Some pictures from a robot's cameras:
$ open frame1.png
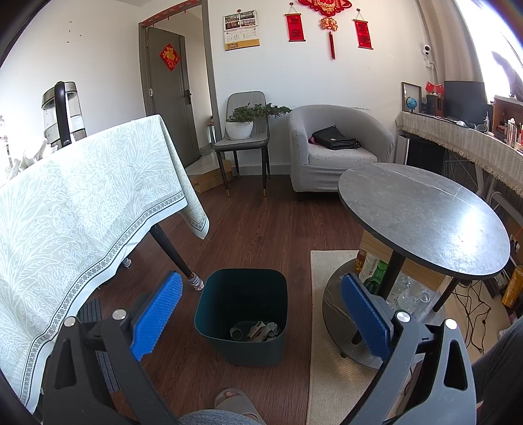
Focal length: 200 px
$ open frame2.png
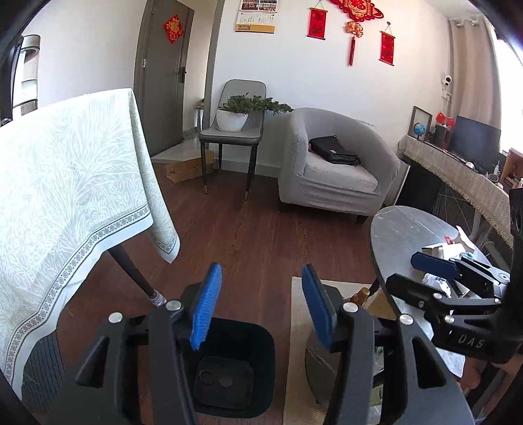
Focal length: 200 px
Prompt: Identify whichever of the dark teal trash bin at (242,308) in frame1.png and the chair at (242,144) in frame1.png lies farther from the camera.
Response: chair

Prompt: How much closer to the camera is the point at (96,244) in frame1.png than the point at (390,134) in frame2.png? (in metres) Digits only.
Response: 1.10

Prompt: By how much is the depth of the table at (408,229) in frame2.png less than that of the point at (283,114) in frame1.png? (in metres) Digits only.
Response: 1.11

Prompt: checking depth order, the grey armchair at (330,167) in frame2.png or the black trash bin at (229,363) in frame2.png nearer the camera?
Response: black trash bin

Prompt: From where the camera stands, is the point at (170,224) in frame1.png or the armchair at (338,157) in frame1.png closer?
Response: armchair at (338,157) in frame1.png

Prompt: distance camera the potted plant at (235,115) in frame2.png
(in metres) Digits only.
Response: 1.19

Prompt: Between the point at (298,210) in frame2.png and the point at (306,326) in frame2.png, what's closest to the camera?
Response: point at (306,326) in frame2.png

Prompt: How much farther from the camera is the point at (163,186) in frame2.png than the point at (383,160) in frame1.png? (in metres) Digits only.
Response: 0.34

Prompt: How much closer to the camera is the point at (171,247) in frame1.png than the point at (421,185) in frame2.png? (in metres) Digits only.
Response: 0.61

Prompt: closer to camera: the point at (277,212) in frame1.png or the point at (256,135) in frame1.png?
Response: point at (277,212) in frame1.png

